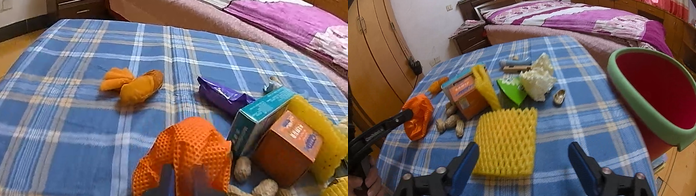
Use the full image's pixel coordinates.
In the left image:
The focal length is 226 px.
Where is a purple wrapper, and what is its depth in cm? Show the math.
Position in the image: (223, 97)
Edge pixels: (218, 109), (226, 87)
Span in pixels = √((226 − 218)² + (109 − 87)²) = 23 px
True span ≈ 2.6 cm
Distance from the camera = focal length × true span / span in pixels = 226 × 2.6 / 23 = 25.5 cm
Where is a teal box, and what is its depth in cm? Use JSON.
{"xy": [259, 115], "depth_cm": 18.2}
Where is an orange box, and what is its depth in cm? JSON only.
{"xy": [289, 153], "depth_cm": 17.4}
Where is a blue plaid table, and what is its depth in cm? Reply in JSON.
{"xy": [61, 144], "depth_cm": 17.8}
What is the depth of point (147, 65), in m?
0.30
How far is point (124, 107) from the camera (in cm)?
22.9
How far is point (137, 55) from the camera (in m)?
0.32
